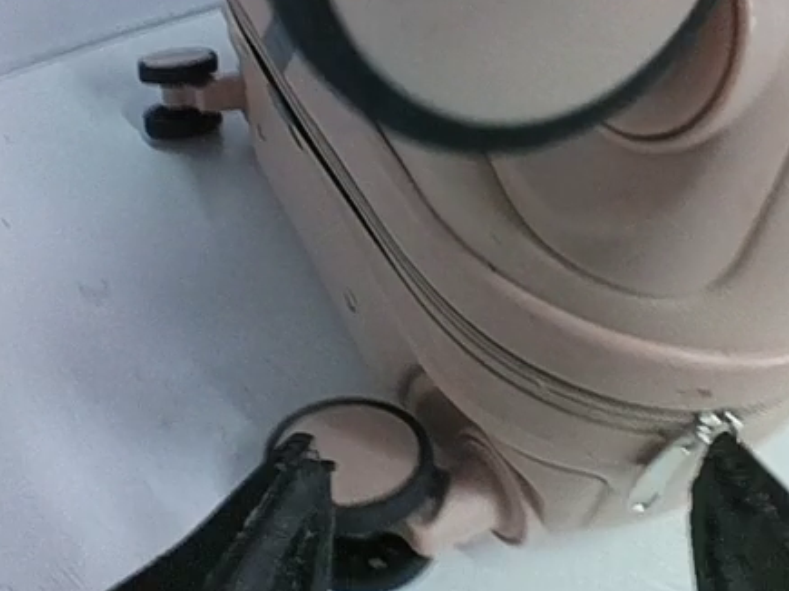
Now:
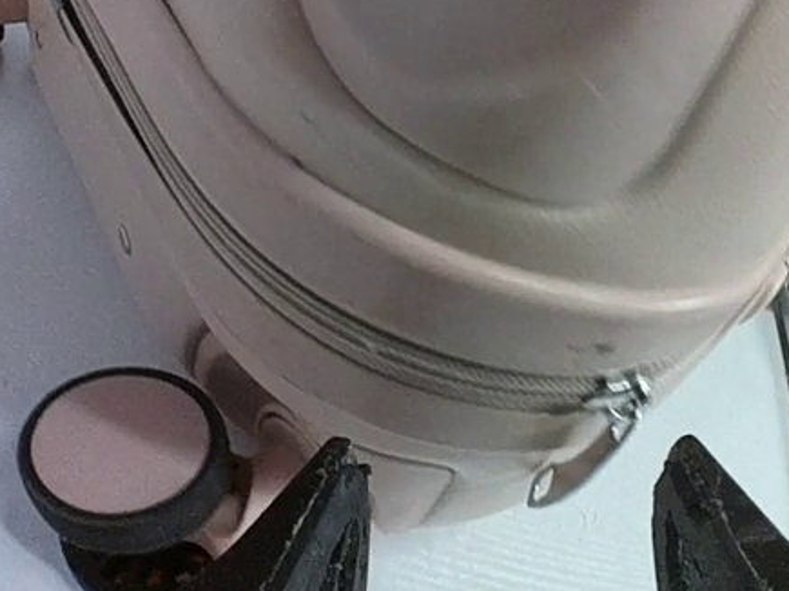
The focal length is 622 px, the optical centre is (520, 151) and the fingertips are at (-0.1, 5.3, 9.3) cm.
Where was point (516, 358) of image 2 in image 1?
[642, 396]
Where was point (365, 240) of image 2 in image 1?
[536, 316]
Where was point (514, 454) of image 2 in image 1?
[643, 466]
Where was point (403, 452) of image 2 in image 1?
[566, 463]
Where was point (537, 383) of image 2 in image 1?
[658, 414]
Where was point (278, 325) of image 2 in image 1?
[478, 369]
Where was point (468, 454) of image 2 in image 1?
[612, 465]
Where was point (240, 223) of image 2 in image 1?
[454, 302]
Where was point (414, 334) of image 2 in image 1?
[572, 378]
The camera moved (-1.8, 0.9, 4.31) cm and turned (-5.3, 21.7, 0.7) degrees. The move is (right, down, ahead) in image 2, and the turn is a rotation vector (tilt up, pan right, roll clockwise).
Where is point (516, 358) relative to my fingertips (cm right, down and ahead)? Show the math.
Same point in image 1: (642, 396)
Lens distortion: too large to triangulate
Depth ≈ 9.3 cm
Right of the camera = (x - centre x) × depth / focal length = (516 - 520) × 9.3 / 622 = -0.1 cm
Down from the camera = (y - centre y) × depth / focal length = (358 - 151) × 9.3 / 622 = 3.1 cm
From the fingertips = (right, down, depth) - fingertips = (-0.1, 3.1, 9.3) - (-0.1, 5.3, 9.3) = (0.0, -2.2, 0.0) cm
Would the fingertips close on that exact spot? no
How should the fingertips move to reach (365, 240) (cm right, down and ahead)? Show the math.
Same point in image 1: (536, 316)
Lens distortion: too large to triangulate
Depth ≈ 8.6 cm
Right of the camera = (x - centre x) × depth / focal length = (365 - 520) × 8.6 / 622 = -2.1 cm
Down from the camera = (y - centre y) × depth / focal length = (240 - 151) × 8.6 / 622 = 1.2 cm
From the fingertips = (right, down, depth) - fingertips = (-2.1, 1.2, 8.6) - (-0.1, 5.3, 9.3) = (-2.0, -4.1, -0.7) cm
Would the fingertips close on that exact spot? no
